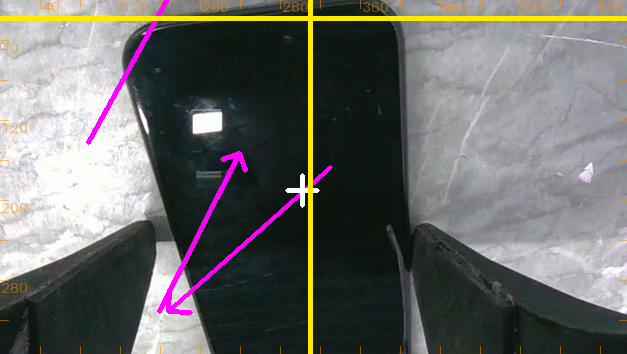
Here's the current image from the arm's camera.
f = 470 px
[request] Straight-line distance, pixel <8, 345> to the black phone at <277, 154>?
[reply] approximately 0.079 meters
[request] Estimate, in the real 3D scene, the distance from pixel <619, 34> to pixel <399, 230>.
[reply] approximately 0.080 meters
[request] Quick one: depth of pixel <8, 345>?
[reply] approximately 0.074 meters
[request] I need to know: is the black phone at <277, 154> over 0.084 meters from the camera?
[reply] yes
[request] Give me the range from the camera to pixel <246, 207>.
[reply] approximately 0.141 meters
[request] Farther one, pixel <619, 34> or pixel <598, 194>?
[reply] pixel <598, 194>
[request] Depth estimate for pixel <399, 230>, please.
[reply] approximately 0.146 meters
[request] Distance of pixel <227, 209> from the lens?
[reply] approximately 0.141 meters
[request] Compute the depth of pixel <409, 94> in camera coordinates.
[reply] approximately 0.132 meters
